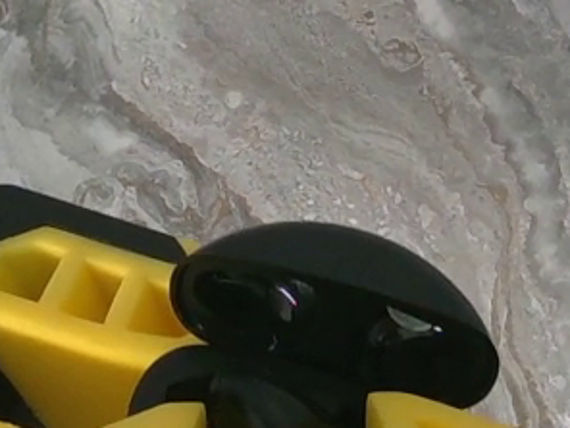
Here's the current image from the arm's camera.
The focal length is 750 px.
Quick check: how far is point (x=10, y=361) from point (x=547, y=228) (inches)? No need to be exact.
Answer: 10
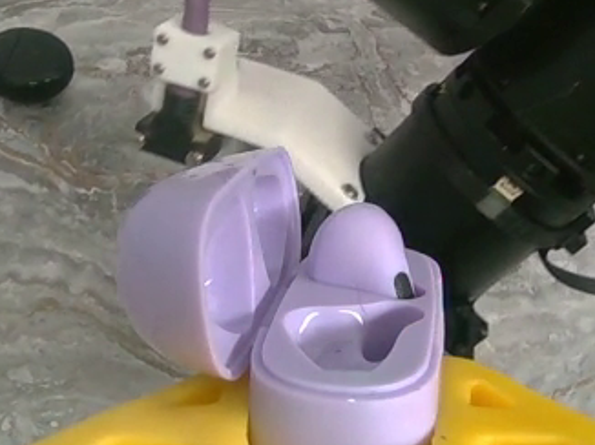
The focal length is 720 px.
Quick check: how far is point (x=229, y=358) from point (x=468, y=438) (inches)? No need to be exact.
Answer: 1
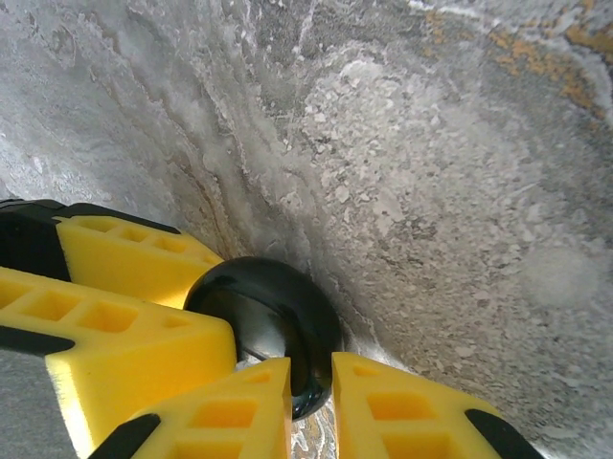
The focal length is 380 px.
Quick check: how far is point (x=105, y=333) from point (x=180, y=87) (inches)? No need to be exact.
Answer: 3
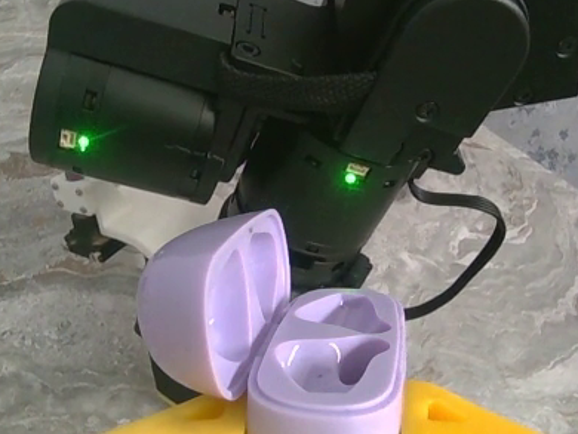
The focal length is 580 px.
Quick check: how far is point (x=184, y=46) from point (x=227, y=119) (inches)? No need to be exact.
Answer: 1
